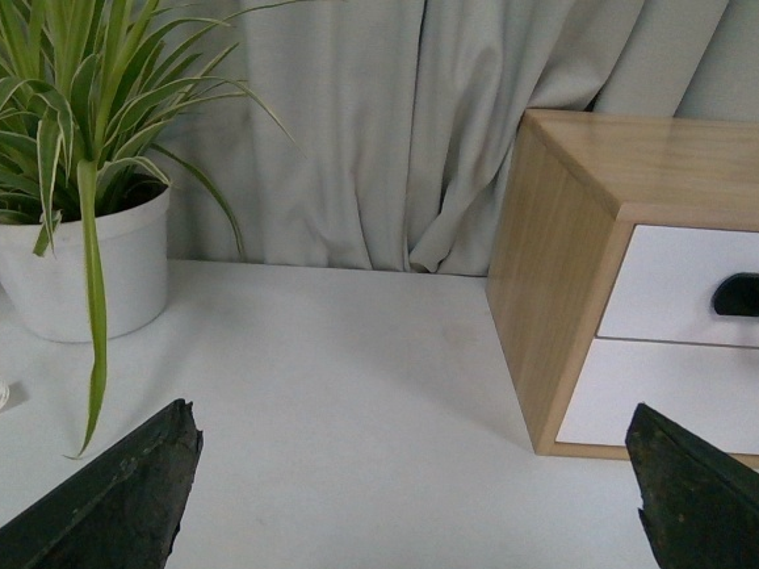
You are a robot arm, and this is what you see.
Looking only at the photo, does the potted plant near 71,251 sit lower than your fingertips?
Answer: No
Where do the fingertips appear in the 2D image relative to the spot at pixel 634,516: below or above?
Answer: Above
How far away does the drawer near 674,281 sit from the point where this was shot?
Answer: 33.4 cm
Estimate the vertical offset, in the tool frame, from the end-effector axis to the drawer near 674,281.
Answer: 7.5 cm down
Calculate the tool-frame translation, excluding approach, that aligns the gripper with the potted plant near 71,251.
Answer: 25.2 cm left; 10.0 cm down
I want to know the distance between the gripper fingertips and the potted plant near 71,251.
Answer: 43.2 cm
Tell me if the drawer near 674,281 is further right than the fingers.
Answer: Yes
